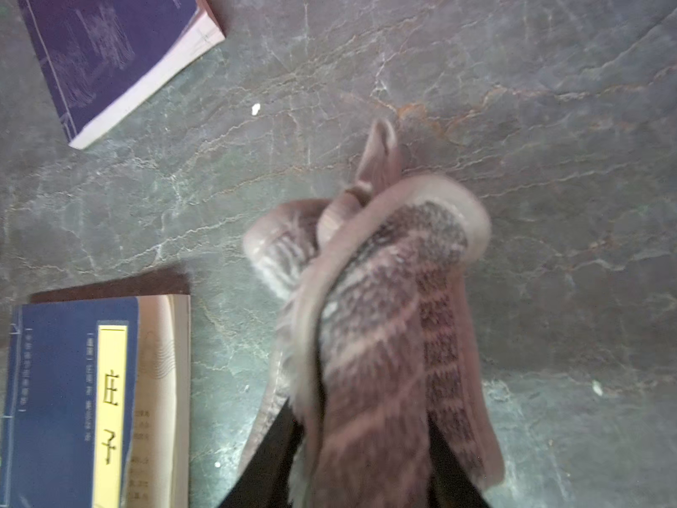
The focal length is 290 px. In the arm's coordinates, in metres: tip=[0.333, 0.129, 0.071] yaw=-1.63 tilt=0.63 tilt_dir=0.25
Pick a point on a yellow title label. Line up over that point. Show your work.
Yellow title label: pixel (110, 371)
Going straight down, the gripper lands at: (378, 367)
Gap right in the image ≈ -0.147 m
Gap up in the image ≈ -0.006 m
Image right, in the arm's axes = (cos(yaw), sin(yaw)) = (cos(-1.63), sin(-1.63)) = (-0.059, -0.998)
Image up, in the arm's axes = (-sin(yaw), cos(yaw)) = (0.998, -0.059)
Move = gap right × image right + gap up × image up = -0.147 × (-0.059, -0.998) + (-0.006) × (0.998, -0.059) = (0.003, 0.147) m
Target = tip + move = (0.333, 0.129) + (0.003, 0.147) = (0.336, 0.276) m
Length of the move = √(0.003² + 0.147²) = 0.147 m
Lined up already (within 0.02 m)? 0.147 ≥ 0.02, so no
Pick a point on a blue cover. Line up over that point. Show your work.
Blue cover: pixel (48, 418)
Going straight down, the gripper lands at: (378, 367)
Gap right in the image ≈ -0.204 m
Gap up in the image ≈ -0.038 m
Image right, in the arm's axes = (cos(yaw), sin(yaw)) = (cos(-1.63), sin(-1.63)) = (-0.059, -0.998)
Image up, in the arm's axes = (-sin(yaw), cos(yaw)) = (0.998, -0.059)
Move = gap right × image right + gap up × image up = -0.204 × (-0.059, -0.998) + (-0.038) × (0.998, -0.059) = (-0.026, 0.206) m
Target = tip + move = (0.333, 0.129) + (-0.026, 0.206) = (0.307, 0.335) m
Length of the move = √((-0.026)² + 0.206²) = 0.208 m
Lined up already (within 0.02 m)? 0.208 ≥ 0.02, so no
